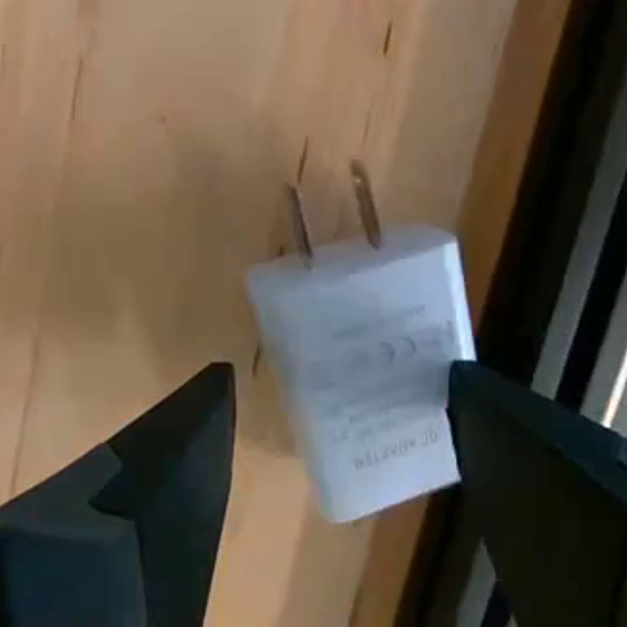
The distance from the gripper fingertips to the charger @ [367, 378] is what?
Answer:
Roughly 0.5 cm.
